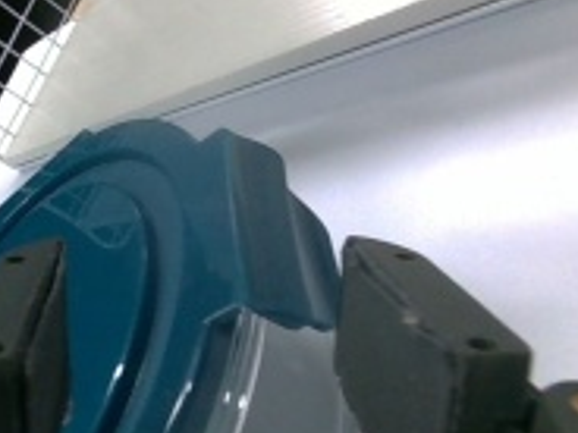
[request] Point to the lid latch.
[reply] (265,243)
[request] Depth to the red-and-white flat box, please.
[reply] not visible
